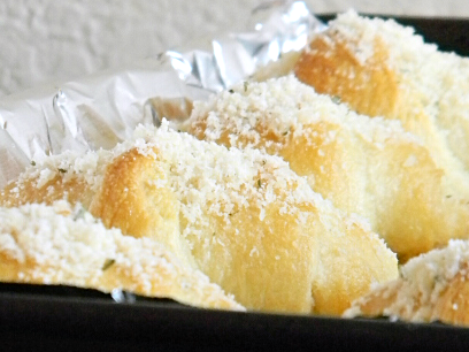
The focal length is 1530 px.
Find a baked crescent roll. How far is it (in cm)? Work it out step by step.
Pixel: (223, 219)
Opposite edges: (47, 160), (396, 274)
Apparent span = sqrt((396 - 47)**2 + (274 - 160)**2) = 367 px
Physical span ~ 9.5 cm
Distance from the camera = focal length * physical span / apparent span = 1530 * 9.5 / 367 = 39.6 cm
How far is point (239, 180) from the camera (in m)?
0.400
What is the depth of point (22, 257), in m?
0.343
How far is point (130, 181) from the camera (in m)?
0.391
